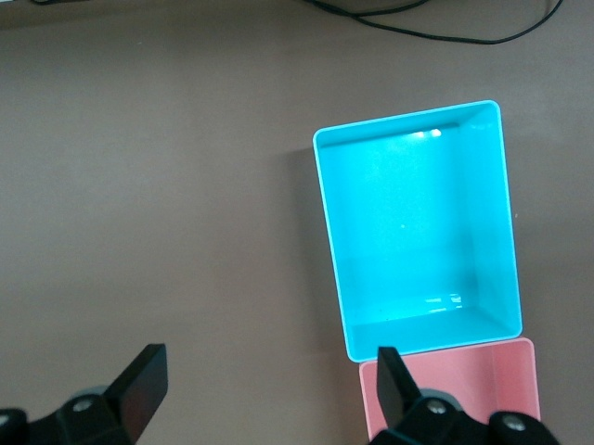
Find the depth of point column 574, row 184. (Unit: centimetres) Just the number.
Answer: 55.2
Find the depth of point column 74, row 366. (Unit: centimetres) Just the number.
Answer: 59.5
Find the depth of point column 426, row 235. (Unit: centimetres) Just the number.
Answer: 56.7
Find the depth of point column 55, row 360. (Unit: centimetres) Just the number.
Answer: 59.4
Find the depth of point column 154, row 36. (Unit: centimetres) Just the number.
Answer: 53.8
